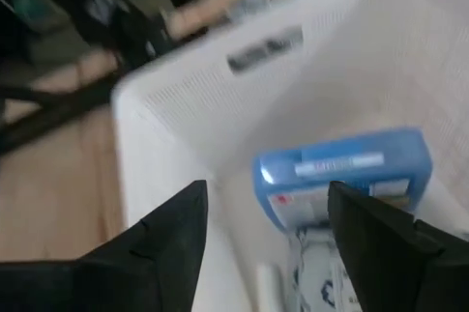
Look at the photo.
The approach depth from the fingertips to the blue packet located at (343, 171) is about 14.2 cm.
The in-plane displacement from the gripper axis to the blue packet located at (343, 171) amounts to 7.4 cm to the right and 6.3 cm down.
